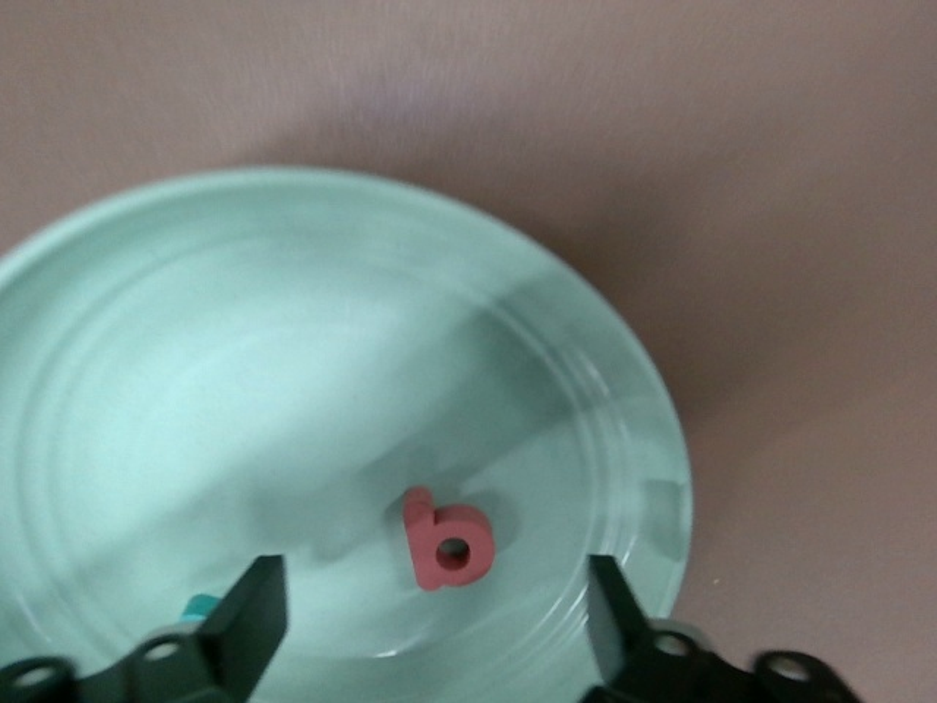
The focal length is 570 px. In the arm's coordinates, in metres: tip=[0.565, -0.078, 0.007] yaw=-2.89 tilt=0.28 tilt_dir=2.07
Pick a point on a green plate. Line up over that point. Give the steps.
Green plate: at (245, 355)
Going straight down, the gripper lands at: (437, 571)
Error right in the picture ≈ -0.047 m
Error up in the picture ≈ 0.066 m
Picture right, in the arm's axes = (cos(yaw), sin(yaw)) = (cos(-2.89), sin(-2.89)) = (-0.969, -0.249)
Picture up, in the arm's axes = (-sin(yaw), cos(yaw)) = (0.249, -0.969)
Move = error right · picture right + error up · picture up = -0.047 · (-0.969, -0.249) + 0.066 · (0.249, -0.969) = (0.062, -0.052) m
Goal = tip + move = (0.565, -0.078) + (0.062, -0.052) = (0.627, -0.130) m
Distance to move = √(0.062² + (-0.052)²) = 0.081 m
Lined up before the move (within 0.02 m)? 0.081 ≥ 0.02, so no
